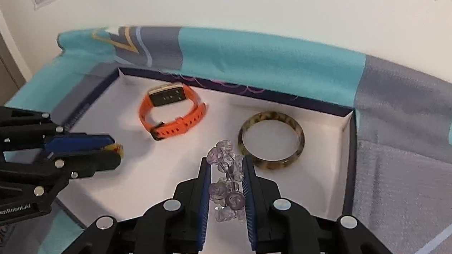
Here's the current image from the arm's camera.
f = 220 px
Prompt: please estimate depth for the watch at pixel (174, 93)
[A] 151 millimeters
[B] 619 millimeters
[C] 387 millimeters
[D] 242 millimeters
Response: D

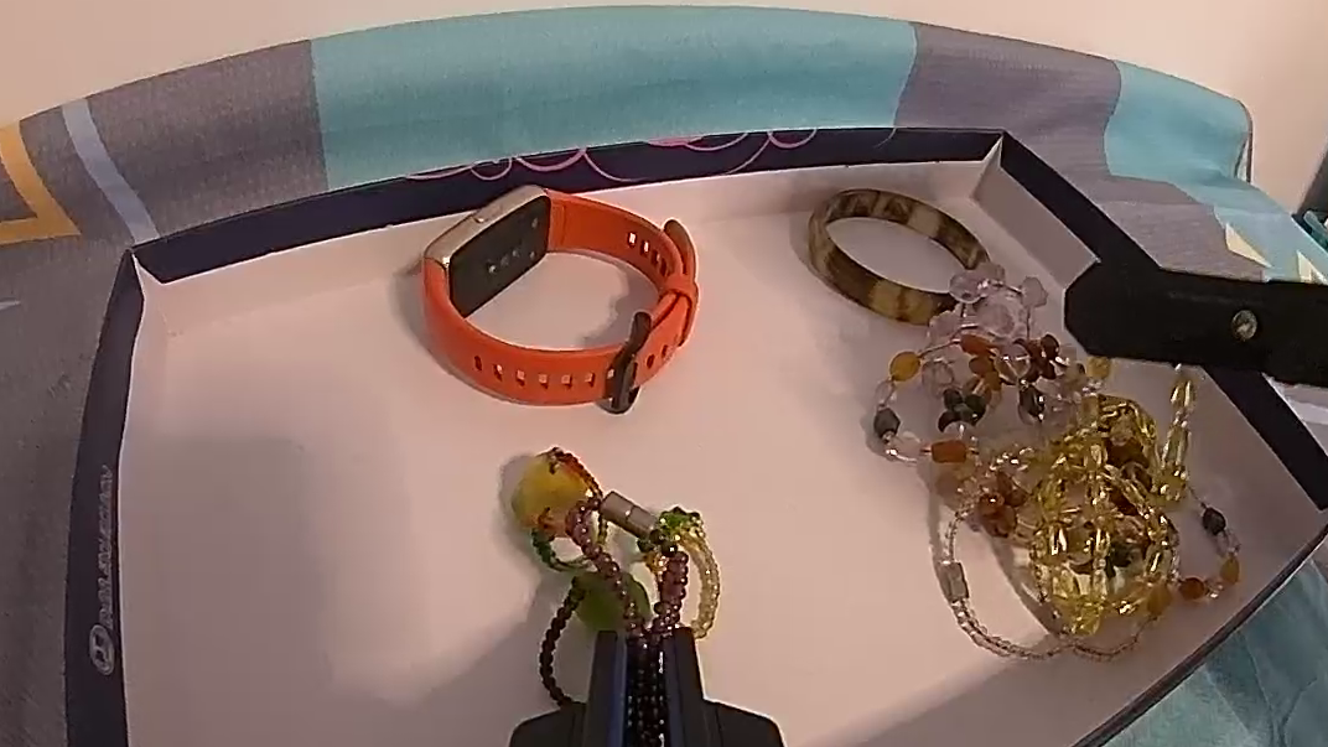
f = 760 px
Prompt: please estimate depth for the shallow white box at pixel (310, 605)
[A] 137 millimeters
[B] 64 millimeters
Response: A

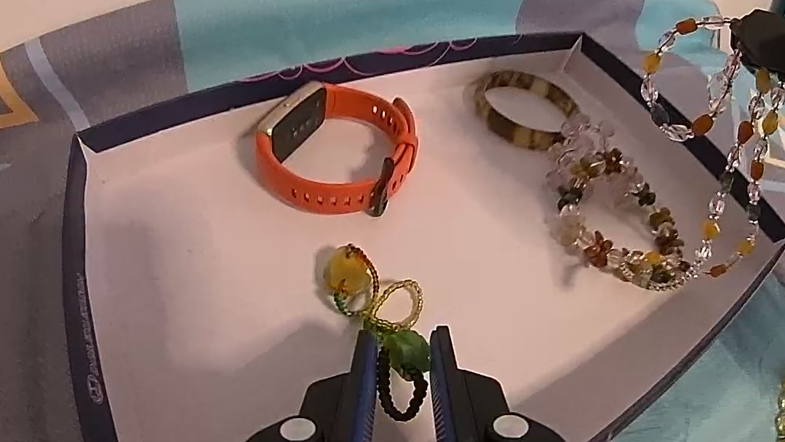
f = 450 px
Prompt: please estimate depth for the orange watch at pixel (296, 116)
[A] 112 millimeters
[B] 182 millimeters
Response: B

